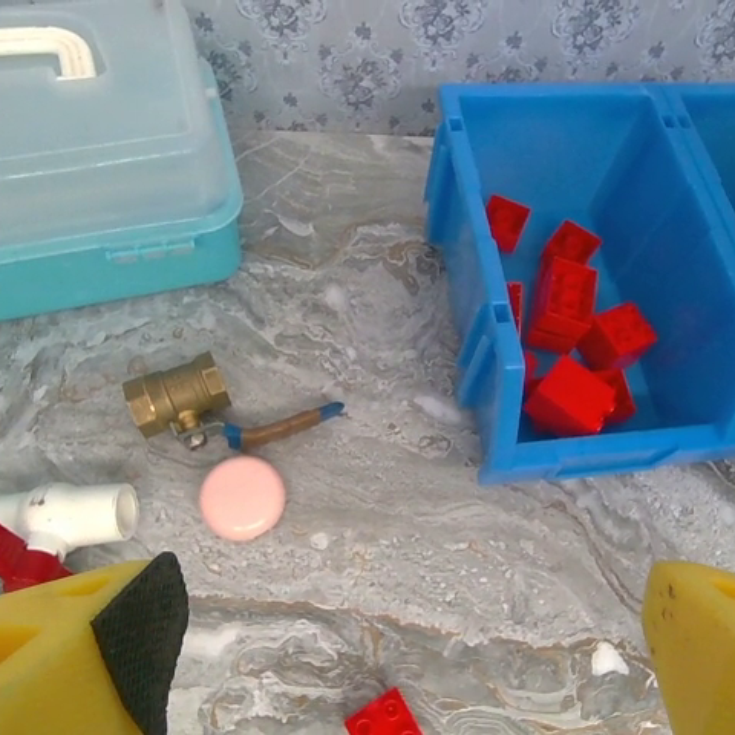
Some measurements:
Which is the closer of the bright blue divided plastic bin at pixel (x=694, y=176) and the round pink disc to the gripper's fingertips? round pink disc
In image coordinates, must the small red studded plastic brick at pixel (x=619, y=337) move up or down to reach the bright blue divided plastic bin at pixel (x=694, y=176)? up
Tell me whether the brass valve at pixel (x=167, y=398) needs to go down or up in the image to reach the bright blue divided plastic bin at pixel (x=694, y=176). up
Quick check: is the small red studded plastic brick at pixel (x=619, y=337) left or right of the hand in the frame? right
The brass valve stays where it is. Does the bright blue divided plastic bin at pixel (x=694, y=176) need to be moved left or right to reach it? left
